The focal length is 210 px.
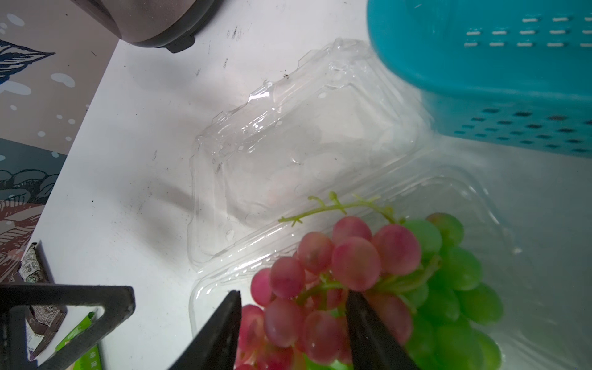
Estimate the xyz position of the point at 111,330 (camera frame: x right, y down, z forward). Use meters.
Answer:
(-0.106, 0.080, 0.120)

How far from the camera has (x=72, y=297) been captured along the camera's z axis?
0.120 meters

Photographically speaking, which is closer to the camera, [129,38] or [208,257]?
[208,257]

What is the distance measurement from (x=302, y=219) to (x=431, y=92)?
0.127 m

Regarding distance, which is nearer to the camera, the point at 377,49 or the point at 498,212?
the point at 377,49

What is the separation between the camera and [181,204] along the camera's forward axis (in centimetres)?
21.8

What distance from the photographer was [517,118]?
92 mm

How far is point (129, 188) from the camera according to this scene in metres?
0.251

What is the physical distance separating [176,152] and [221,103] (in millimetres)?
73

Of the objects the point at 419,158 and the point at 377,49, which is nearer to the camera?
the point at 377,49

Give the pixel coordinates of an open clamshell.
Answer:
[464,189]

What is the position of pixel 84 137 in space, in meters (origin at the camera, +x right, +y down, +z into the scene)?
(-0.314, -0.063, 0.309)

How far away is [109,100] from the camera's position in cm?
30.6

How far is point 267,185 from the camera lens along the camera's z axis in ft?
0.618

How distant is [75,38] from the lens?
1.117 ft

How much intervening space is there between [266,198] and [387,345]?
0.450ft

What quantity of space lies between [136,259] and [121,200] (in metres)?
0.075

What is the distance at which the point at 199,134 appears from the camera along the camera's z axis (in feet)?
0.752
